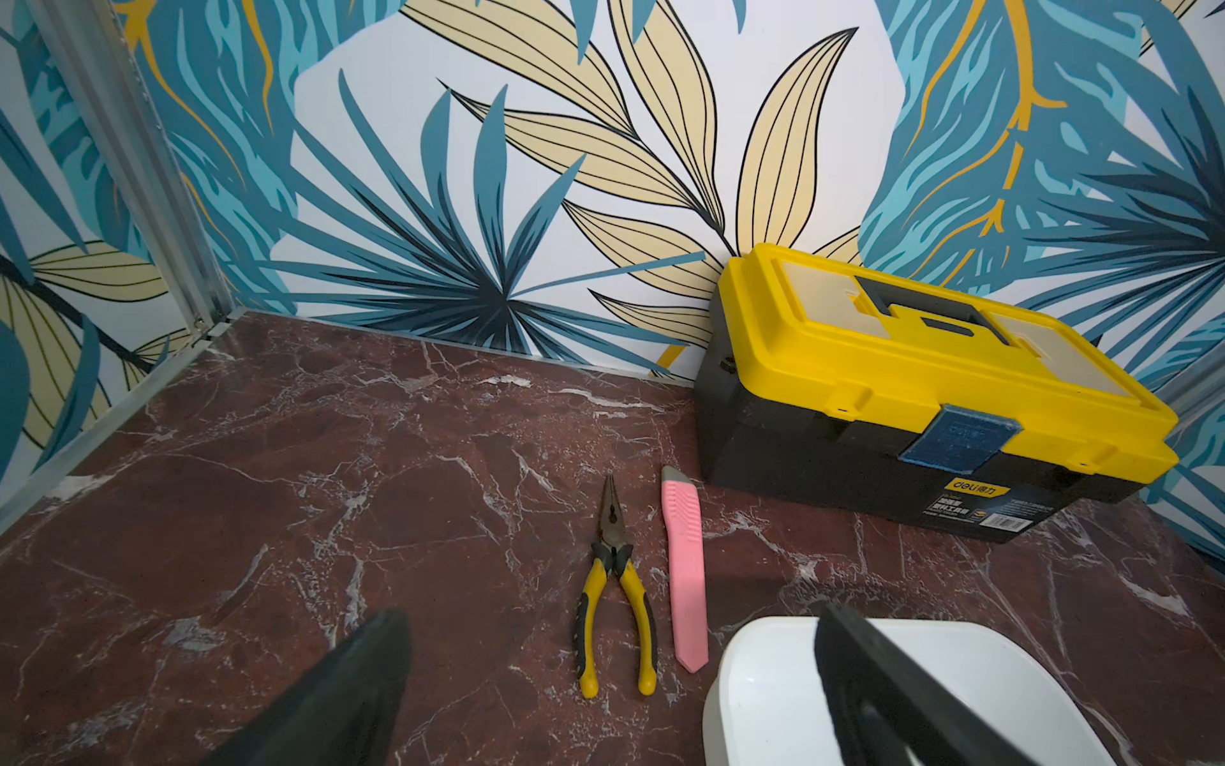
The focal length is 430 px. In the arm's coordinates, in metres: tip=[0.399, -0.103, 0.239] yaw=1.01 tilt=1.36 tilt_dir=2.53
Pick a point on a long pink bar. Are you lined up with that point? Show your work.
Long pink bar: at (687, 571)
Where the gripper would land if it went straight down: below the picture
Error right in the picture: about 0.115 m
Error up in the picture: about 0.133 m
Picture right, in the arm's axes = (cos(yaw), sin(yaw)) = (cos(1.01), sin(1.01)) = (0.532, 0.847)
Picture up, in the arm's axes = (-sin(yaw), cos(yaw)) = (-0.847, 0.532)
Move = error right * picture right + error up * picture up = 0.115 * (0.532, 0.847) + 0.133 * (-0.847, 0.532) = (-0.051, 0.168) m
Goal = tip + move = (0.399, -0.103) + (-0.051, 0.168) = (0.348, 0.065) m
Length of the move = sqrt((-0.051)^2 + 0.168^2) = 0.176 m
Lined up (within 0.02 m)? 0.176 >= 0.02, so no
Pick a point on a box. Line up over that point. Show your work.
Box: at (764, 697)
Where the gripper would land if it went straight down: below the picture
Error right in the picture: about 0.162 m
Error up in the picture: about 0.057 m
Picture right, in the arm's axes = (cos(yaw), sin(yaw)) = (cos(1.01), sin(1.01)) = (0.532, 0.847)
Picture up, in the arm's axes = (-sin(yaw), cos(yaw)) = (-0.847, 0.532)
Move = error right * picture right + error up * picture up = 0.162 * (0.532, 0.847) + 0.057 * (-0.847, 0.532) = (0.038, 0.168) m
Goal = tip + move = (0.399, -0.103) + (0.038, 0.168) = (0.437, 0.065) m
Length of the move = sqrt(0.038^2 + 0.168^2) = 0.172 m
Lined up before moving (within 0.02 m)? 0.172 >= 0.02, so no
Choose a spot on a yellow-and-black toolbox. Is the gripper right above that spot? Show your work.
Yellow-and-black toolbox: at (929, 396)
Where the gripper would land if it went straight down: below the picture
Error right in the picture: about 0.259 m
Error up in the picture: about 0.200 m
Picture right, in the arm's axes = (cos(yaw), sin(yaw)) = (cos(1.01), sin(1.01)) = (0.532, 0.847)
Picture up, in the arm's axes = (-sin(yaw), cos(yaw)) = (-0.847, 0.532)
Move = error right * picture right + error up * picture up = 0.259 * (0.532, 0.847) + 0.200 * (-0.847, 0.532) = (-0.032, 0.326) m
Goal = tip + move = (0.399, -0.103) + (-0.032, 0.326) = (0.367, 0.223) m
Length of the move = sqrt((-0.032)^2 + 0.326^2) = 0.328 m
Lined up (within 0.02 m)? 0.328 >= 0.02, so no
